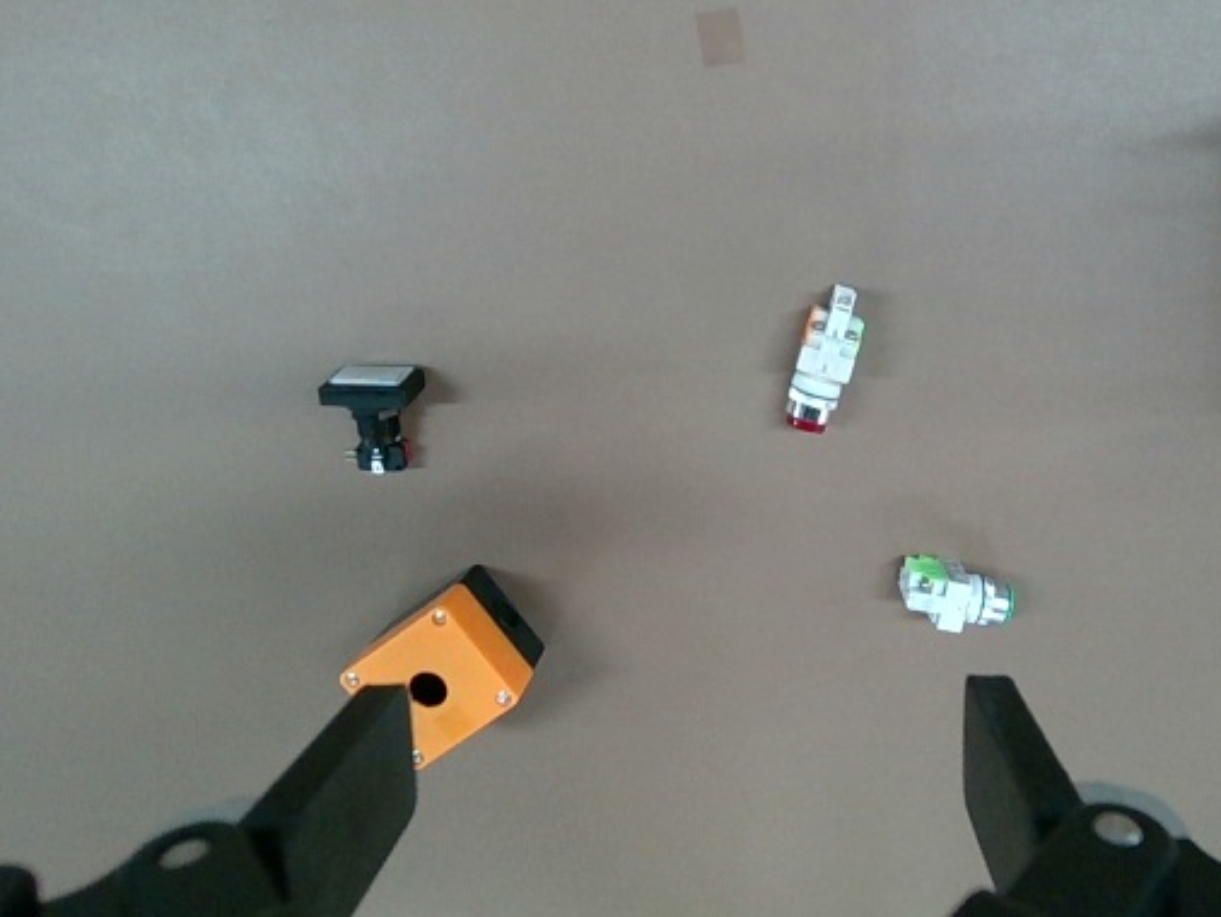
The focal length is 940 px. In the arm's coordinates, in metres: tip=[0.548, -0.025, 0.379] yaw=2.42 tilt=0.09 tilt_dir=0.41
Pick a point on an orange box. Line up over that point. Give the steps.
Orange box: at (445, 667)
Where the gripper would land: (762, 341)
Gap right in the picture ≈ -0.176 m
Gap up in the picture ≈ -0.167 m
Picture right, in the arm's axes = (cos(yaw), sin(yaw)) = (cos(2.42), sin(2.42)) = (-0.751, 0.661)
Picture up, in the arm's axes = (-sin(yaw), cos(yaw)) = (-0.661, -0.751)
Move = gap right * picture right + gap up * picture up = -0.176 * (-0.751, 0.661) + (-0.167) * (-0.661, -0.751) = (0.243, 0.009) m
Target = tip + move = (0.548, -0.025) + (0.243, 0.009) = (0.791, -0.016) m
Length of the move = sqrt(0.243^2 + 0.009^2) = 0.243 m
Lined up to begin with (within 0.02 m)? 0.243 >= 0.02, so no
